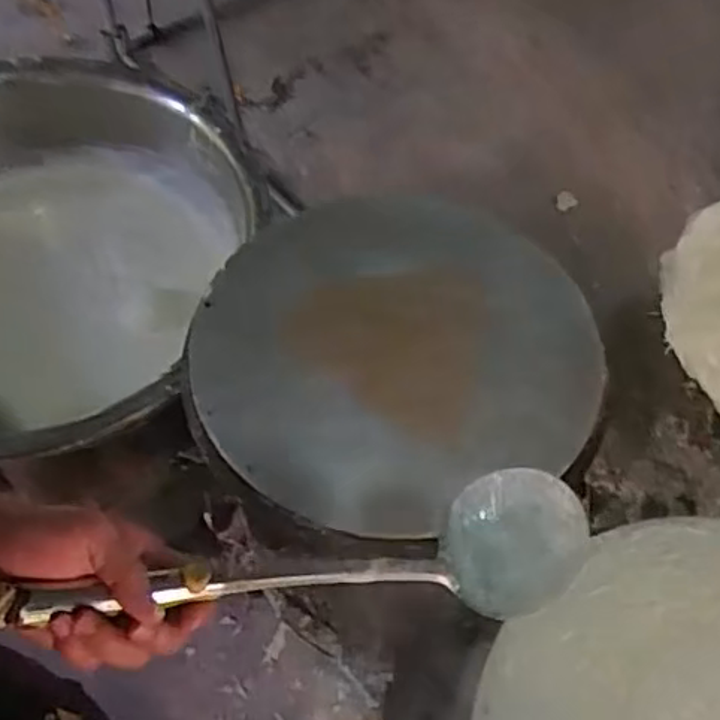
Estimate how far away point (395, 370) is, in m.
0.824
